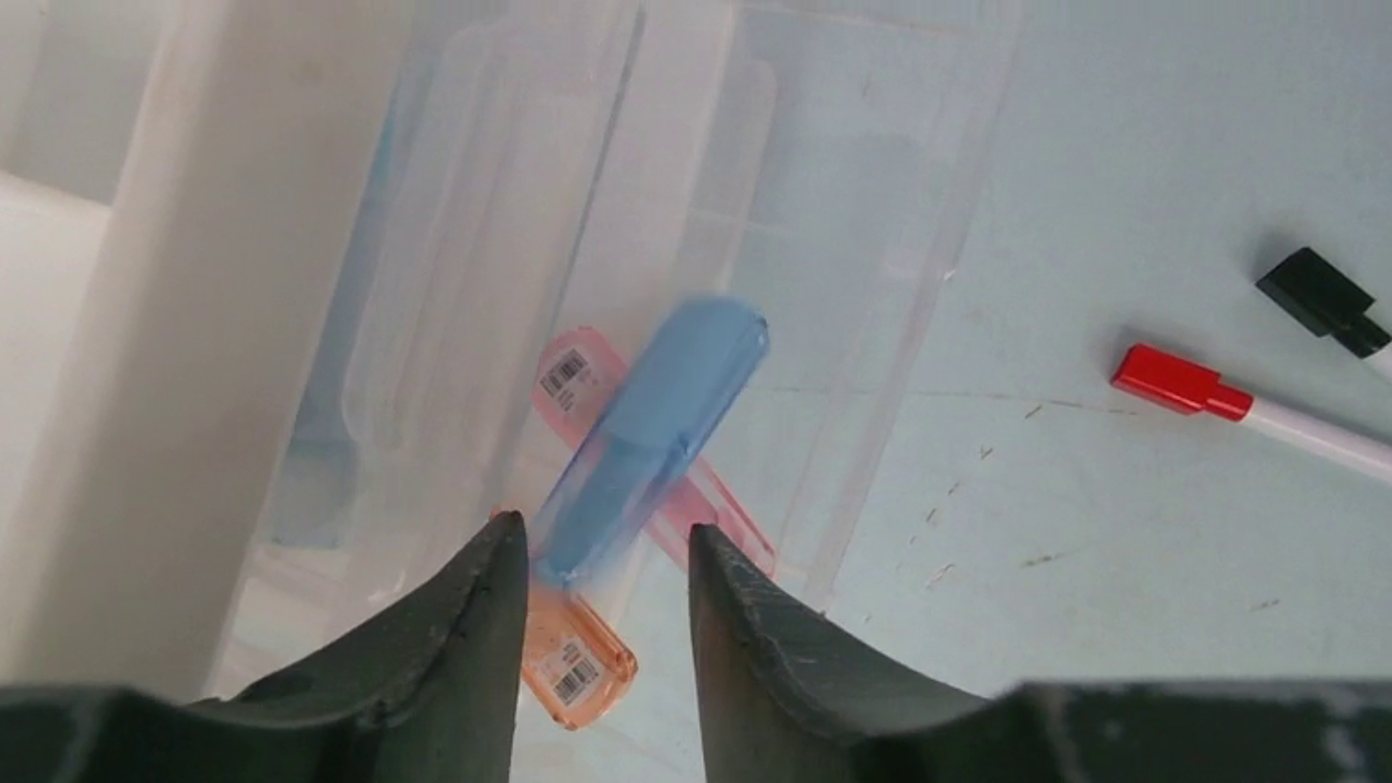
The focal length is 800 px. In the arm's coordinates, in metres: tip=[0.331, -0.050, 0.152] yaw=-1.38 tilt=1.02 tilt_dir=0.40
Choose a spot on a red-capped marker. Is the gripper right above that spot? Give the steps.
Red-capped marker: at (1159, 378)
Spot straight below the gripper: (738, 537)
Error right in the image ≈ 0.130 m
Error up in the image ≈ 0.047 m
Image right, in the arm's axes = (cos(yaw), sin(yaw)) = (cos(-1.38), sin(-1.38)) = (0.190, -0.982)
Image up, in the arm's axes = (-sin(yaw), cos(yaw)) = (0.982, 0.190)
Move = error right × image right + error up × image up = 0.130 × (0.190, -0.982) + 0.047 × (0.982, 0.190) = (0.071, -0.119) m
Goal = tip + move = (0.331, -0.050) + (0.071, -0.119) = (0.402, -0.169) m
Distance to move = √(0.071² + (-0.119)²) = 0.139 m
Lined up (within 0.02 m)? 0.139 ≥ 0.02, so no
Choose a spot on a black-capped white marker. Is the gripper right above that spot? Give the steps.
Black-capped white marker: at (1307, 285)
Spot straight below the gripper: (738, 537)
Error right in the image ≈ 0.167 m
Error up in the image ≈ 0.071 m
Image right, in the arm's axes = (cos(yaw), sin(yaw)) = (cos(-1.38), sin(-1.38)) = (0.190, -0.982)
Image up, in the arm's axes = (-sin(yaw), cos(yaw)) = (0.982, 0.190)
Move = error right × image right + error up × image up = 0.167 × (0.190, -0.982) + 0.071 × (0.982, 0.190) = (0.101, -0.151) m
Goal = tip + move = (0.331, -0.050) + (0.101, -0.151) = (0.432, -0.201) m
Distance to move = √(0.101² + (-0.151)²) = 0.182 m
Lined up (within 0.02 m)? 0.182 ≥ 0.02, so no
